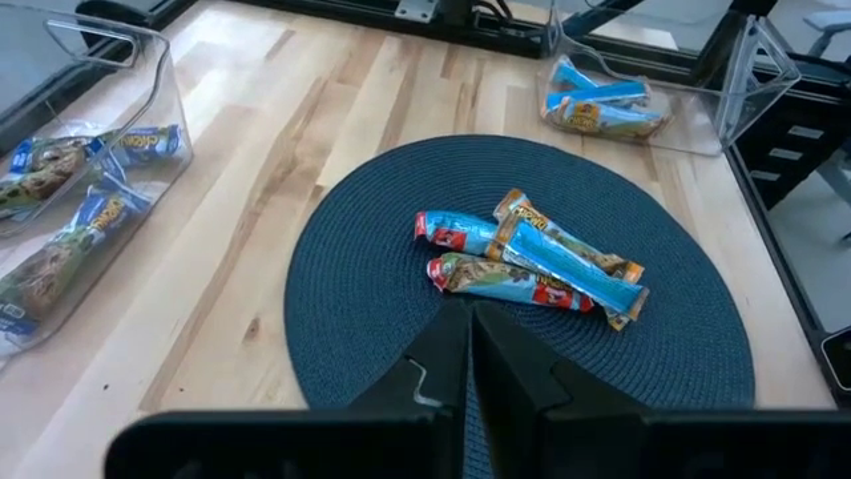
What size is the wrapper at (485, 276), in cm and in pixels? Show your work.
Physical span ≈ 12.0 cm
Opposite edges: (427, 268), (578, 291)
Span in pixels = √((578 − 427)² + (291 − 268)²) = 153 px
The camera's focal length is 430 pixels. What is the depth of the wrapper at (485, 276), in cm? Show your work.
Depth = focal length × physical span ÷ span in pixels = 430 × 12.0 ÷ 153 = 33.7 cm
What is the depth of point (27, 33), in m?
0.369
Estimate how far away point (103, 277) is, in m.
0.322
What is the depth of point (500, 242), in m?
0.344
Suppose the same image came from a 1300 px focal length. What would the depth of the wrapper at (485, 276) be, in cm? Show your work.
Depth = focal length × physical span ÷ span in pixels = 1300 × 12.0 ÷ 153 = 102.0 cm
